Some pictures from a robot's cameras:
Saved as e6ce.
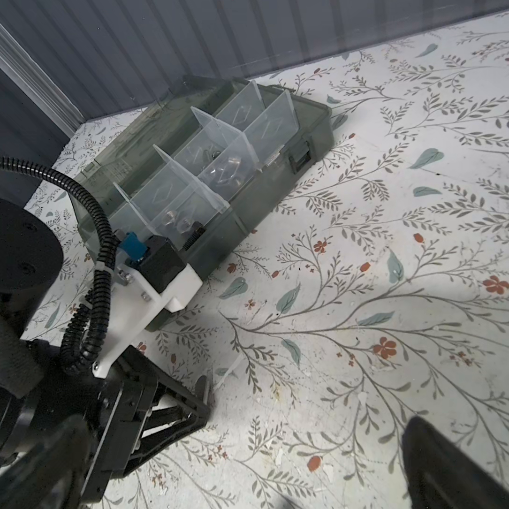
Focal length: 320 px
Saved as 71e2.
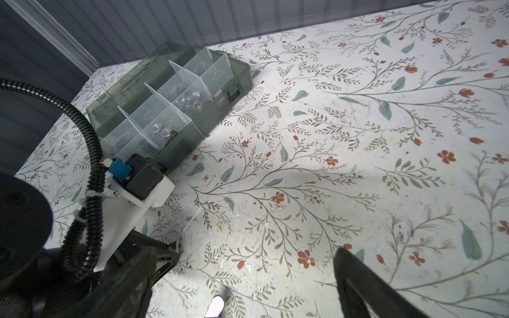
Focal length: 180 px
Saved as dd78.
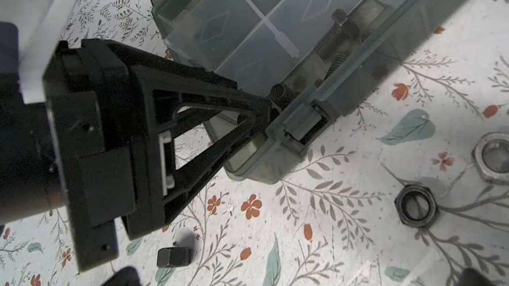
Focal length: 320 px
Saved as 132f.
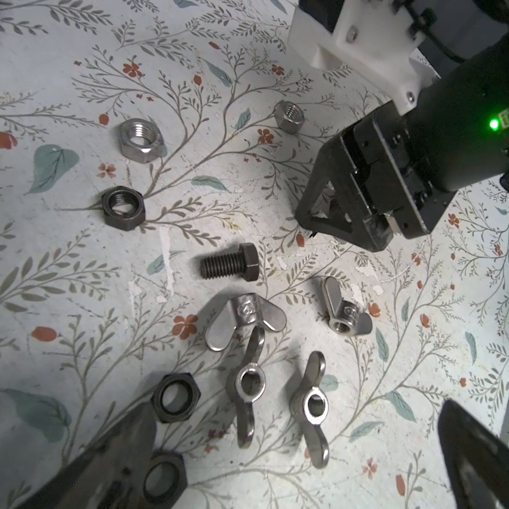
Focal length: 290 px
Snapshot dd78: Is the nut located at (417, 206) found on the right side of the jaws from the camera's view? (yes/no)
Yes
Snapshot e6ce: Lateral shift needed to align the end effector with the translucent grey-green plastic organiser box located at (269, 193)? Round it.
3cm to the right
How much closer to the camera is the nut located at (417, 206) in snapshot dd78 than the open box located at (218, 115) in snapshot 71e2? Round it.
15cm
